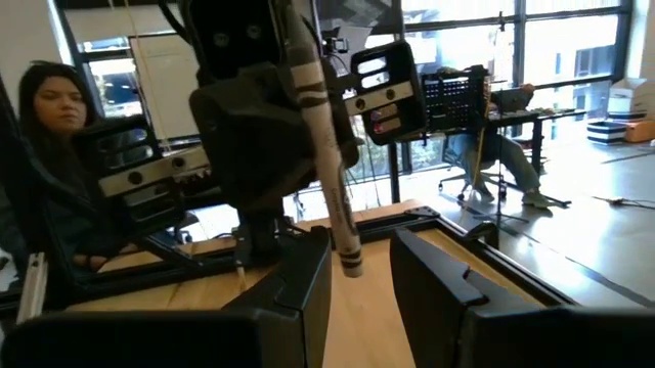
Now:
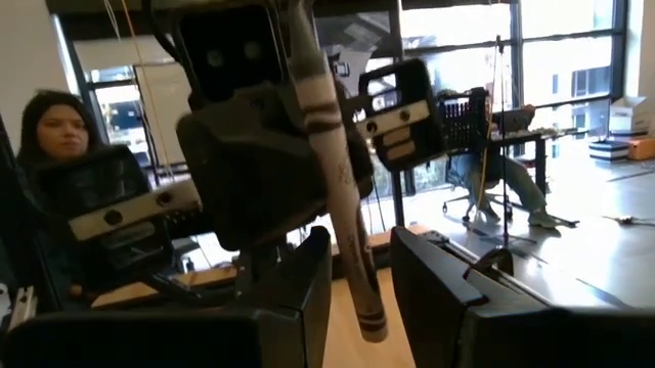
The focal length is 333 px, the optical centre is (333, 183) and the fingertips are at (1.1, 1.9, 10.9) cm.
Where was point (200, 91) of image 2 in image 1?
[207, 69]
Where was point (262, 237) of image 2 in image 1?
[263, 196]
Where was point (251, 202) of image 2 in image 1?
[254, 168]
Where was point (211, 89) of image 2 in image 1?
[217, 67]
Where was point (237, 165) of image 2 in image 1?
[243, 135]
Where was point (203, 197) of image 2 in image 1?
[211, 162]
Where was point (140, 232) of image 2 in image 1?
[157, 192]
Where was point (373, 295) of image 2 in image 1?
[351, 238]
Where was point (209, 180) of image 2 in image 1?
[217, 146]
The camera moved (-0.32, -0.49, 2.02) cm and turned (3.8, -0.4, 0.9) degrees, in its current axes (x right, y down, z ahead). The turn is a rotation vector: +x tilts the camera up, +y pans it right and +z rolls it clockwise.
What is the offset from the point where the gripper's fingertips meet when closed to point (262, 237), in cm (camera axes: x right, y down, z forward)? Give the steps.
In image 1: (263, 196)
Lens distortion: small
With the camera's turn undone = (263, 196) rotated by (-3.8, 0.4, -0.9) degrees = (265, 219)
Disparity in y = 219 − 237 = -18 px
Pixels from centre = 219 − 183 = 36 px
Depth = (focal length × move down − pixels from centre × move ahead) ÷ disparity = (333 × (-0.49) − 36 × 2.02) ÷ (-18) = (-163.17 − 72.72) ÷ (-18) = -235.89 ÷ (-18) = 13.1 cm
Right of the camera = (x − centre x) × depth ÷ focal length = (262 − 333) × 13.1 ÷ 333 = -2.8 cm
Down from the camera = (y − centre y) × depth ÷ focal length = (237 − 183) × 13.1 ÷ 333 = 2.1 cm
From the fingertips = (right, down, depth) − fingertips = (-2.8, 2.1, 13.1) − (1.1, 1.9, 10.9) = (-3.9, 0.2, 2.2) cm
Between the fingers? no
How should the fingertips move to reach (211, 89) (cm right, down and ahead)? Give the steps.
In image 1: (217, 67)
Lens distortion: small
With the camera's turn undone = (217, 67) rotated by (-3.8, 0.4, -0.9) degrees = (220, 93)
Disparity in x = 220 − 211 = 9 px, too small to triangulate
Depth ≈ 16.3 cm
Right of the camera = (x − centre x) × depth ÷ focal length = (211 − 333) × 16.3 ÷ 333 = -6.0 cm
Down from the camera = (y − centre y) × depth ÷ focal length = (89 − 183) × 16.3 ÷ 333 = -4.6 cm
From the fingertips = (right, down, depth) − fingertips = (-6.0, -4.6, 16.3) − (1.1, 1.9, 10.9) = (-7.1, -6.5, 5.4) cm
Between the fingers? no
